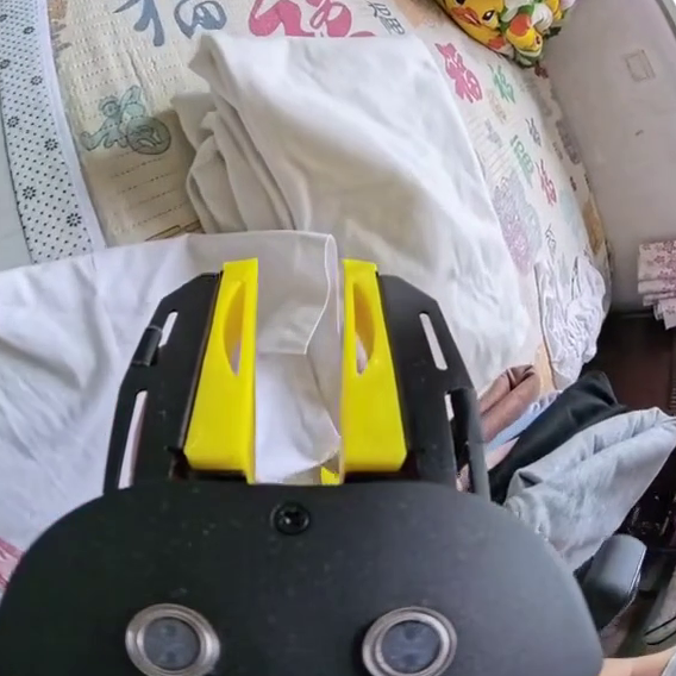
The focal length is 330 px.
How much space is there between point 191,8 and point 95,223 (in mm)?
206

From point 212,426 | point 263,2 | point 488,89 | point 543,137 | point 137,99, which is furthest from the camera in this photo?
point 543,137

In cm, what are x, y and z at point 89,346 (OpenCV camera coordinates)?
(-14.1, 1.3, 16.1)

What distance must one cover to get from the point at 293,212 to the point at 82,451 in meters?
0.190

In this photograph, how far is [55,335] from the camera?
0.484 feet

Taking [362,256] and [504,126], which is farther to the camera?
[504,126]

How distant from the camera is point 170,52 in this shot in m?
0.165

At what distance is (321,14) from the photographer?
24.1 cm

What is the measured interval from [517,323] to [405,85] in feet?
0.738

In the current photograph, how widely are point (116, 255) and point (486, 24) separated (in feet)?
2.201

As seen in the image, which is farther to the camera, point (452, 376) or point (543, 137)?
point (543, 137)

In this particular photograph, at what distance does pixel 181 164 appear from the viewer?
18.4 cm

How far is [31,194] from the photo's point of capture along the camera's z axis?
0.426 ft

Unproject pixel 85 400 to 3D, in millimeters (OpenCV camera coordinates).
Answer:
(-141, 44, 158)

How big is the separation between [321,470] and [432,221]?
0.201m

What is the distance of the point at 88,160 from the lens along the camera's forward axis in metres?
0.148

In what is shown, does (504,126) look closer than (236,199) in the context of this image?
No

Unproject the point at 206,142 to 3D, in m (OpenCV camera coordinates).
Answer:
(-0.080, -0.117, 0.168)

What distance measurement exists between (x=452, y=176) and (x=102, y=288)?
0.820ft

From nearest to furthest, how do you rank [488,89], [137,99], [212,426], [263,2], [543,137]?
[212,426]
[137,99]
[263,2]
[488,89]
[543,137]

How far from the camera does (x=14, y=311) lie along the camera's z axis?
13.2 centimetres

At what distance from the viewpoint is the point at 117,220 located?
0.165 meters

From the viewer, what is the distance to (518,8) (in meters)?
0.347
